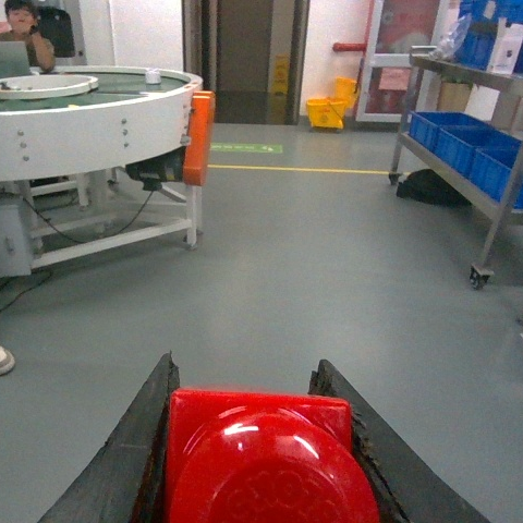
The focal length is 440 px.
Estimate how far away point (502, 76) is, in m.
1.928
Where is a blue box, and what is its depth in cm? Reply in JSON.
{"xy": [457, 142], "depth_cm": 234.7}
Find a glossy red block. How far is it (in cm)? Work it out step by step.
Pixel: (254, 458)
Endpoints: (167, 455), (351, 455)
Span in the image = 351 - 167 = 184 px
True span: about 2.8 cm
Distance = focal length * true span / span in the image = 440 * 2.8 / 184 = 6.7 cm
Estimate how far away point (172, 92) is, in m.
1.861
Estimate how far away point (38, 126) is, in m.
1.527
